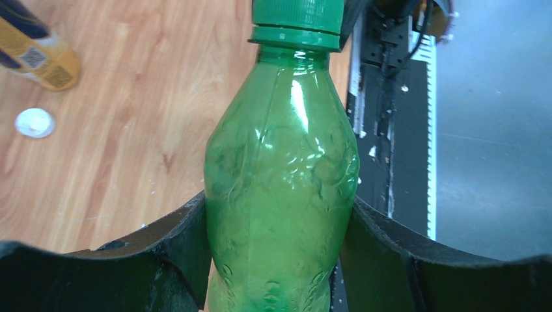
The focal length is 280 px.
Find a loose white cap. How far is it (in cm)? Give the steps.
Position in the image: (34, 123)
Endpoints: (35, 108), (35, 138)
Size in pixels = 138 - 108 = 30 px
True size: about 3.2 cm
Depth = focal length * true size / size in pixels = 280 * 3.2 / 30 = 29.9 cm
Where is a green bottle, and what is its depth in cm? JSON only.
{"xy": [280, 168], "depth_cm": 9.3}
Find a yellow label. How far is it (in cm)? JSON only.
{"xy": [32, 52], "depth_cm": 25.1}
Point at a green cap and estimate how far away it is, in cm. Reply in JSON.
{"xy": [297, 19], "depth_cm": 9.2}
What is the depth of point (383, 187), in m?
0.357
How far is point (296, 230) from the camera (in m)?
0.098
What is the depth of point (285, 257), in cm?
10.1
